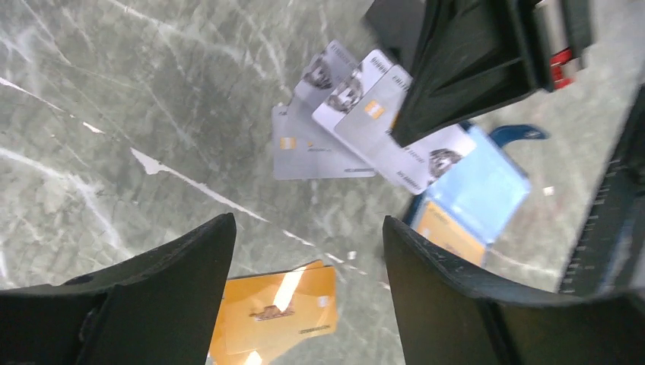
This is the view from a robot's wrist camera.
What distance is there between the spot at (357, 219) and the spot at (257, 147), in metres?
Around 0.099 m.
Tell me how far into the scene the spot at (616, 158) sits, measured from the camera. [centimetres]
The spot at (616, 158) sits about 39.8 cm away.
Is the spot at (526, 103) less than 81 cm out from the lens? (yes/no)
Yes
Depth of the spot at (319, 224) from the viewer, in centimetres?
About 25.7 cm from the camera.
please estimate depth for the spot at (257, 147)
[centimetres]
The depth is 23.7 cm.
